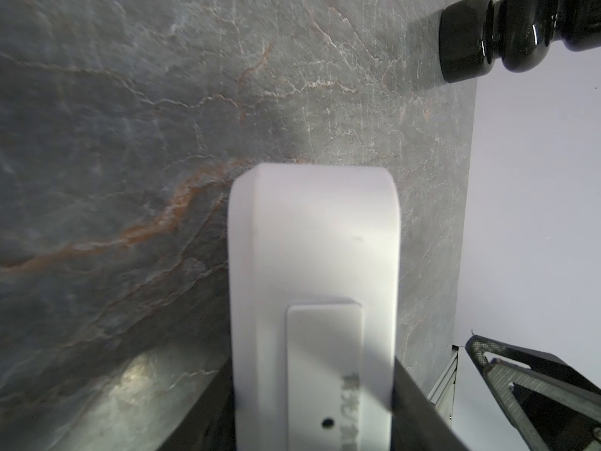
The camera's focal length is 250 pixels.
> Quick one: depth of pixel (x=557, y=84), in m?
0.475 m
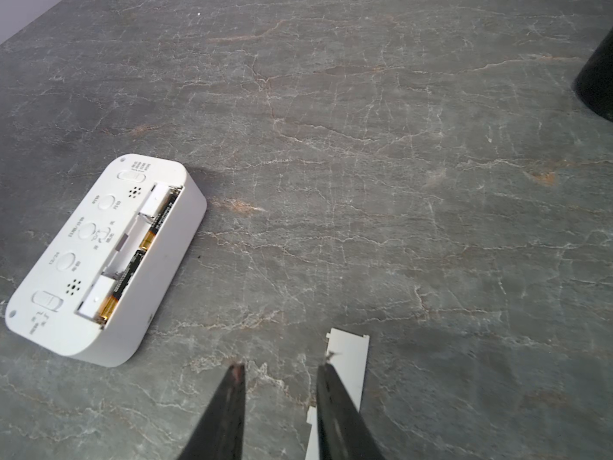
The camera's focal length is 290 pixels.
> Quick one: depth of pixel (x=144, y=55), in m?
0.383 m
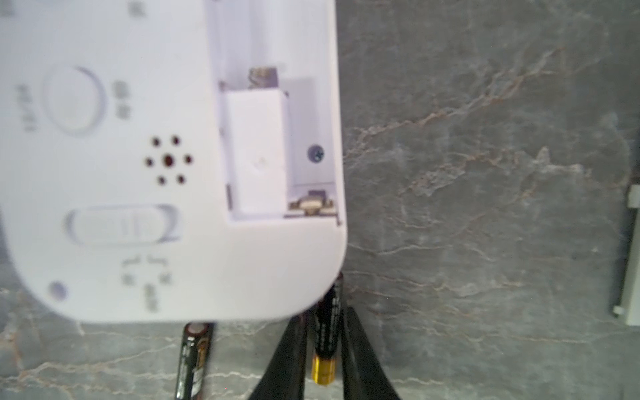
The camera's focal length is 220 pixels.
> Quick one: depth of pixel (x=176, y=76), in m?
0.044 m
